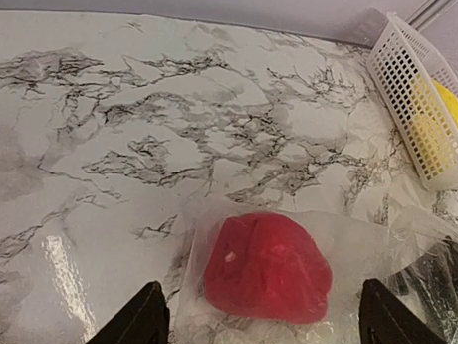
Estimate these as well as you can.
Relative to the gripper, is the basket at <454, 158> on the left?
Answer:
No
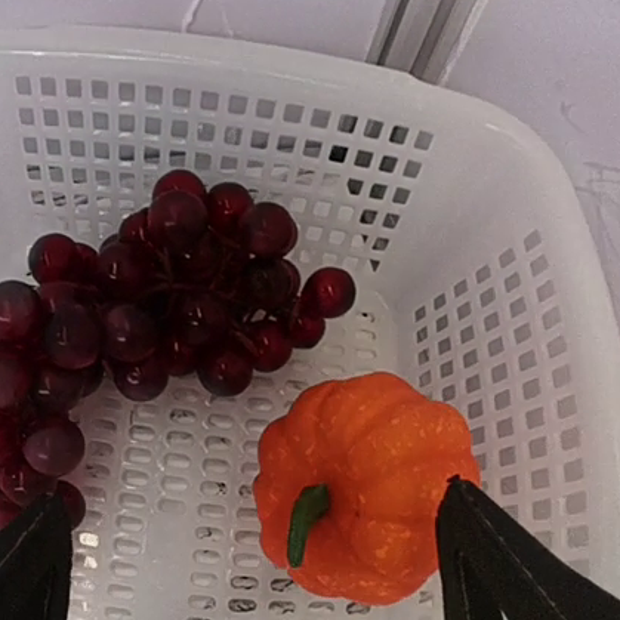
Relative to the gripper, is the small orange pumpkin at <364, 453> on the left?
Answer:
No
